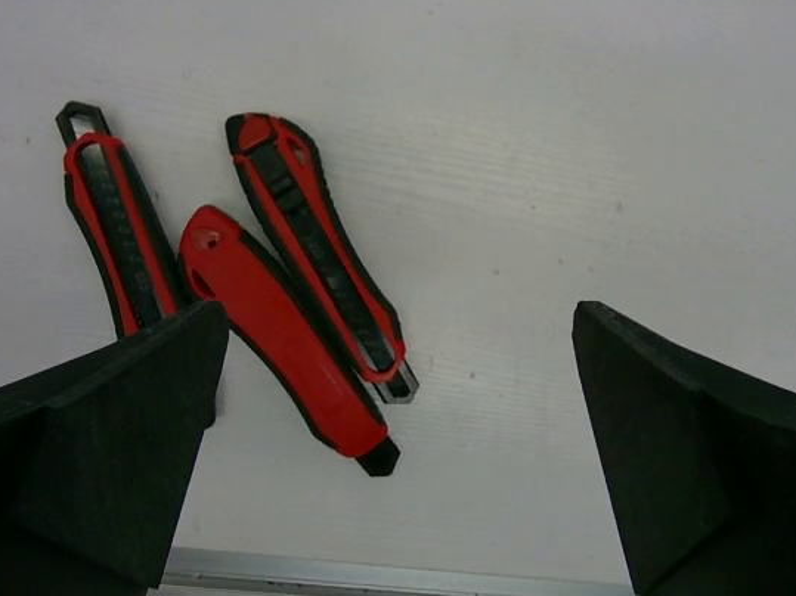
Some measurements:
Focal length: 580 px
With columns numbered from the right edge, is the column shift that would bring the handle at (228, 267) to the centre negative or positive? Negative.
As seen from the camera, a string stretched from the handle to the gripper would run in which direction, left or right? Right.
